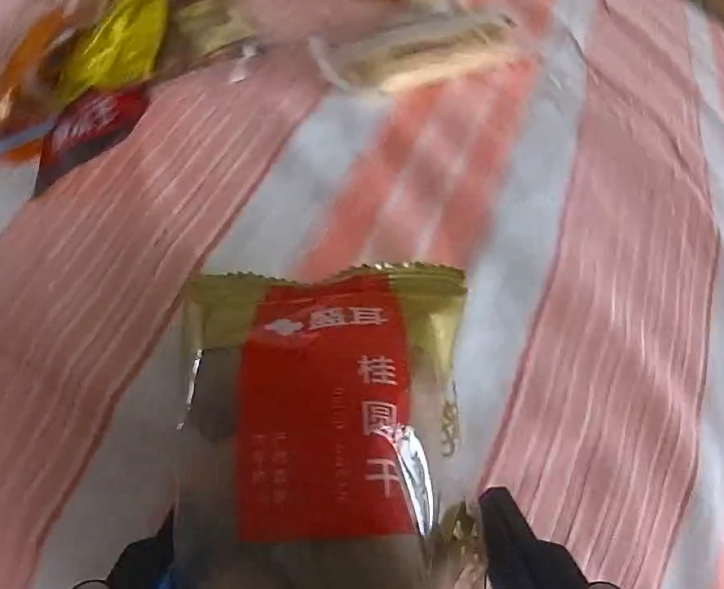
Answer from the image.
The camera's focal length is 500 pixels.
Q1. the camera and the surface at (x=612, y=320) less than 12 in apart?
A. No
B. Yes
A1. B.

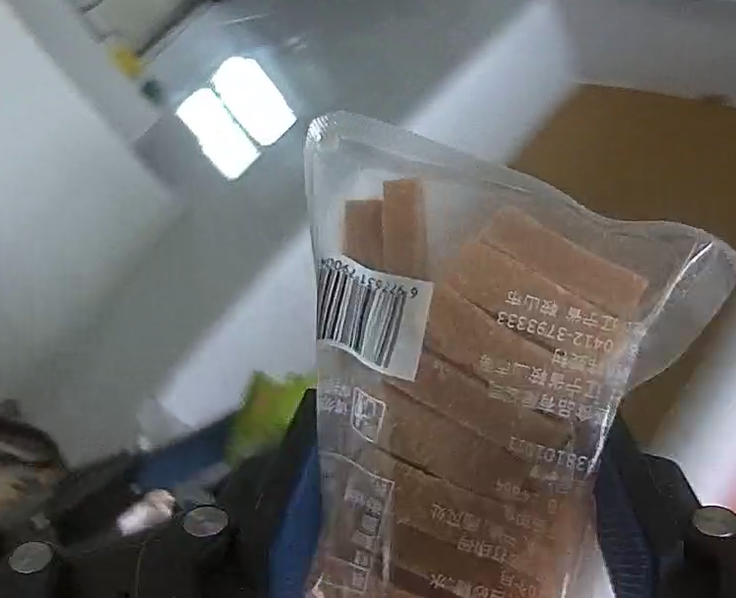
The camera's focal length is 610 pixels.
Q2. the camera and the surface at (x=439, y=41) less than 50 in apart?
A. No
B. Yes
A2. A.

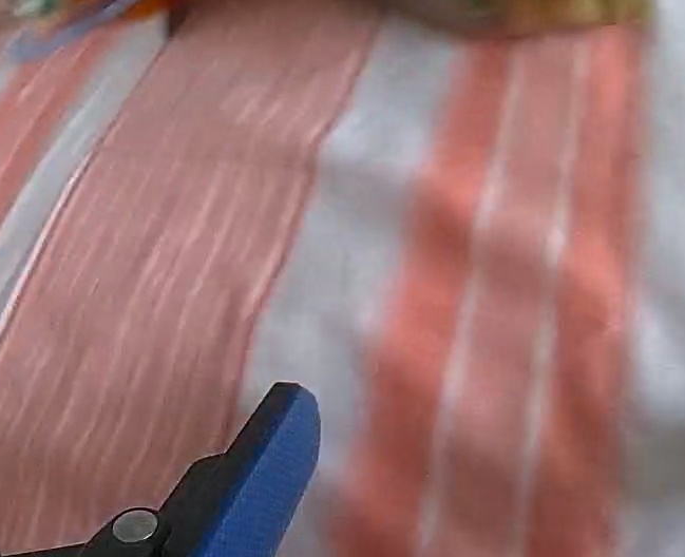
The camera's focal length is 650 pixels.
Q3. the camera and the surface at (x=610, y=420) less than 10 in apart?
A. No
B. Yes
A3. B.

